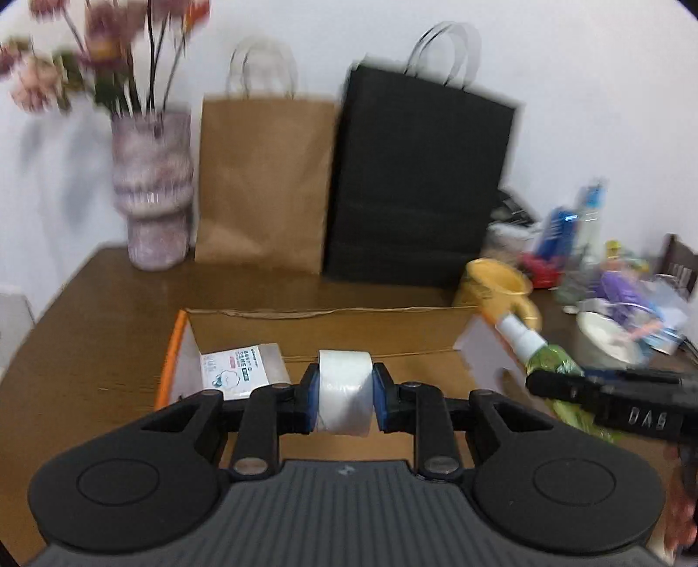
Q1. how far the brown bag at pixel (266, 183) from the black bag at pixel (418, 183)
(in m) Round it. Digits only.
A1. 0.22

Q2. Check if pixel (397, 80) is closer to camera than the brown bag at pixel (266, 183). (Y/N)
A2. Y

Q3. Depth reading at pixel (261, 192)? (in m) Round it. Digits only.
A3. 0.45

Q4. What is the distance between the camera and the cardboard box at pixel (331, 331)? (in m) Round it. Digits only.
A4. 0.34

